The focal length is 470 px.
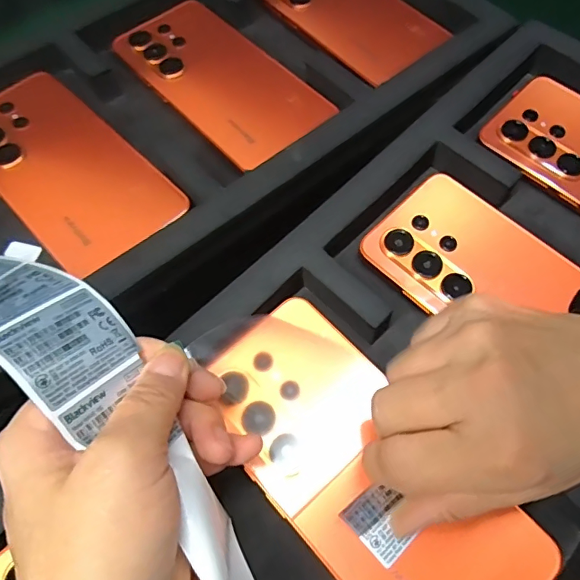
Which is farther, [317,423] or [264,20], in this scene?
[264,20]

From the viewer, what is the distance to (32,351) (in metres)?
0.166

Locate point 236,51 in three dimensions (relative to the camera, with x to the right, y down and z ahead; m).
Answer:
(-0.037, -0.168, 0.328)

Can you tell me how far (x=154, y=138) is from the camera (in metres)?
0.304

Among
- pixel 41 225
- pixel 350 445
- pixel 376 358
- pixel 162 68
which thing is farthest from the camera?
pixel 162 68

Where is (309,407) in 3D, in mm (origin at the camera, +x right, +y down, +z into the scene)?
(10, 57, 227)

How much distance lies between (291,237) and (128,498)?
0.150 metres

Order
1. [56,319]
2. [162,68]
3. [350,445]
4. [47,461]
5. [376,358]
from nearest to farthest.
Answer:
[47,461] → [56,319] → [350,445] → [376,358] → [162,68]

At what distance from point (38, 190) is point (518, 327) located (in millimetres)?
273

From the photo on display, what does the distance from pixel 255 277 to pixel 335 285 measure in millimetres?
41

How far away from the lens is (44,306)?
0.180m

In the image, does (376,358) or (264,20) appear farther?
(264,20)

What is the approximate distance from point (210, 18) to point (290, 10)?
0.060 meters

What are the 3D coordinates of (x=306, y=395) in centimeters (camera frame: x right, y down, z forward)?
(0.9, 5.2, 22.9)

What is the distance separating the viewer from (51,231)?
0.887ft

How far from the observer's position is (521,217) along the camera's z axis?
27.7cm

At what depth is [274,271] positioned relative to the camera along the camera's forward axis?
240mm

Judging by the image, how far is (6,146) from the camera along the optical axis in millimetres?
301

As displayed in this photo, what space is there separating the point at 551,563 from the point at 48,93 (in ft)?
1.277

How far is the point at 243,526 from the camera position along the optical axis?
20.8 cm

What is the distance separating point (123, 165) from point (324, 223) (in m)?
0.134

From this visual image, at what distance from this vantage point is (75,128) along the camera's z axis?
12.10 inches
